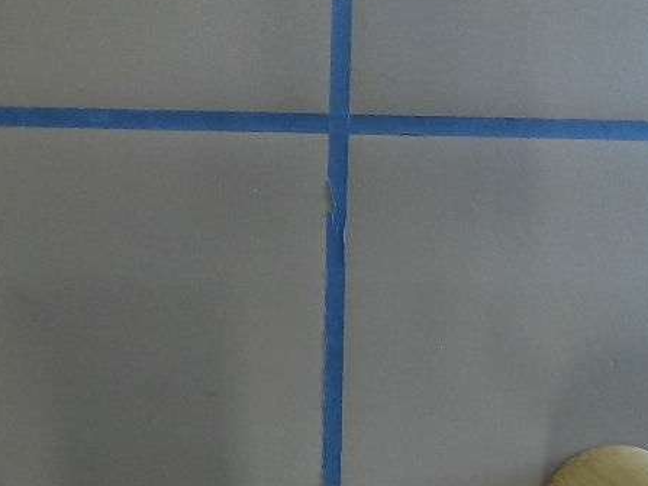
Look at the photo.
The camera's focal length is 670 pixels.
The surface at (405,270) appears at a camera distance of 34.2 cm.
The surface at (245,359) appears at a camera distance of 34.0 cm.
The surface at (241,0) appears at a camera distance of 34.6 cm.
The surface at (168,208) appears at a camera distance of 34.3 cm.
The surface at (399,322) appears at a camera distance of 34.1 cm.
